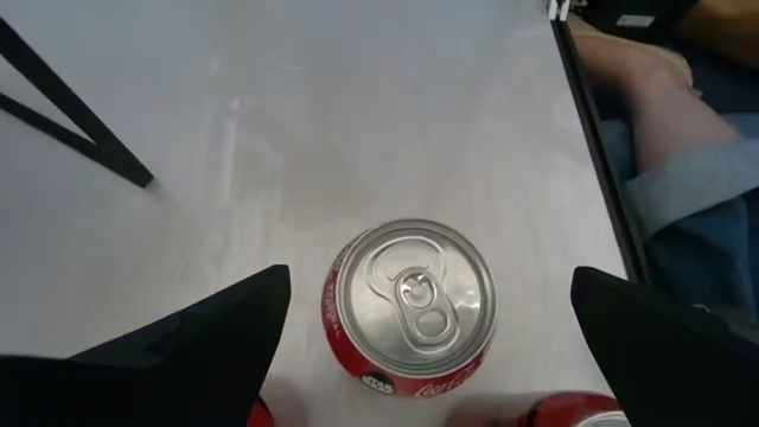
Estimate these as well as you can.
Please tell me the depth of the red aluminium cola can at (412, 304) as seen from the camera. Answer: 0.130 m or so.
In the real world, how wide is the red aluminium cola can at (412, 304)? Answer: roughly 0.060 m
